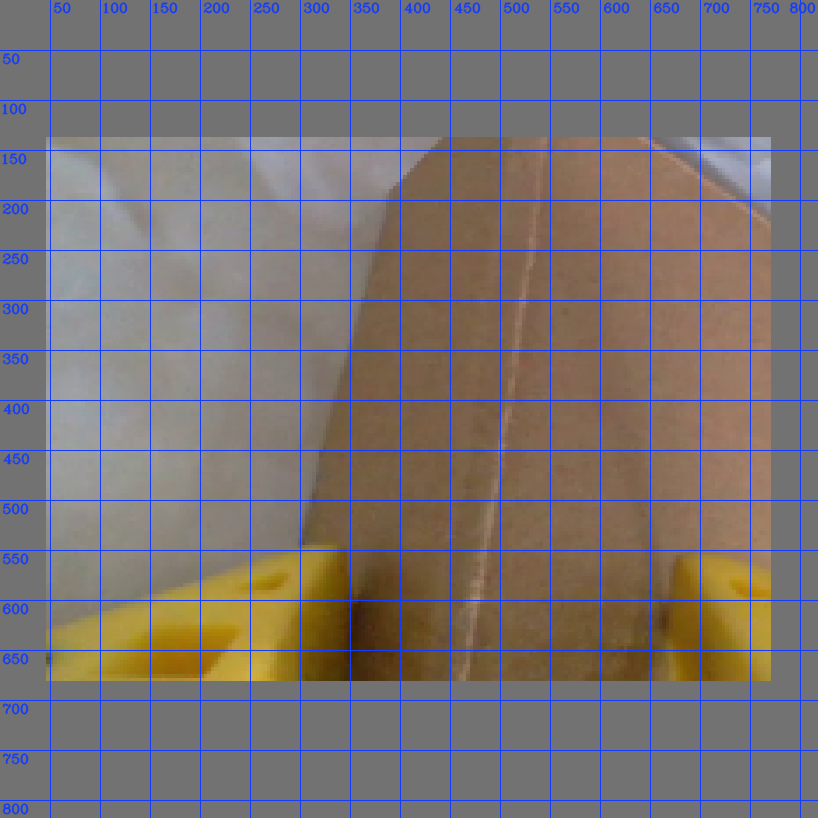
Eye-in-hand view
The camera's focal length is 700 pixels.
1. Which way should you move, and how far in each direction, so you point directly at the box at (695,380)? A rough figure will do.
3 cm right and 2 cm up.
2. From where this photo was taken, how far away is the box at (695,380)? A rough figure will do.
11 cm.
